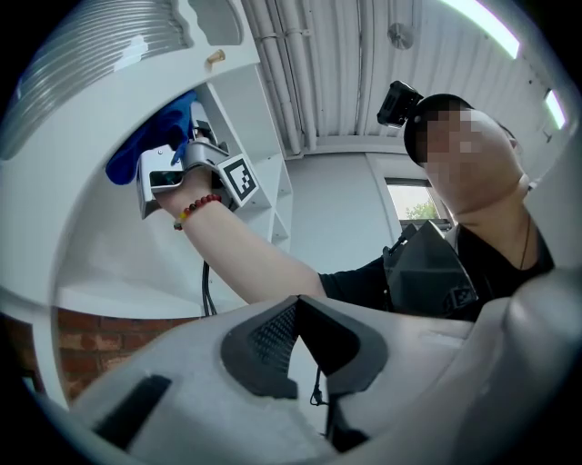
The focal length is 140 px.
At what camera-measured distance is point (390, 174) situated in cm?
144.6

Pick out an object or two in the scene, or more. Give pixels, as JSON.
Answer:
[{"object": "cloth", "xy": [133, 158]}, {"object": "bead bracelet", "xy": [193, 207]}]

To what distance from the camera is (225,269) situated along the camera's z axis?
0.149 meters

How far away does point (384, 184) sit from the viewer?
45.14 inches

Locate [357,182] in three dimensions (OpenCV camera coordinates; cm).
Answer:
(62.6, -48.1, 122.5)

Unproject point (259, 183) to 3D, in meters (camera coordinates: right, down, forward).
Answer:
(-0.096, -0.139, 0.376)

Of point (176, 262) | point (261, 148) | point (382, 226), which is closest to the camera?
point (176, 262)

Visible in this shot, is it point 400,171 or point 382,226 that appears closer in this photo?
point 382,226

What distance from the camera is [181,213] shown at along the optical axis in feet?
0.432

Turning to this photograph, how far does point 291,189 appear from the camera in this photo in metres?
0.838

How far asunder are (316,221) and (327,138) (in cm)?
102.4

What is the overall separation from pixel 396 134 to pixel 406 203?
0.857 m

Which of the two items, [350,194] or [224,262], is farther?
[350,194]

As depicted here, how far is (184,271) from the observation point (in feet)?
1.169

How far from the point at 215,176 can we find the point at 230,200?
39mm

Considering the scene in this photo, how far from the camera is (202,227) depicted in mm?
143

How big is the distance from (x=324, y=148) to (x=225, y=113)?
1.401 m

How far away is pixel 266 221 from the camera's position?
45.7cm
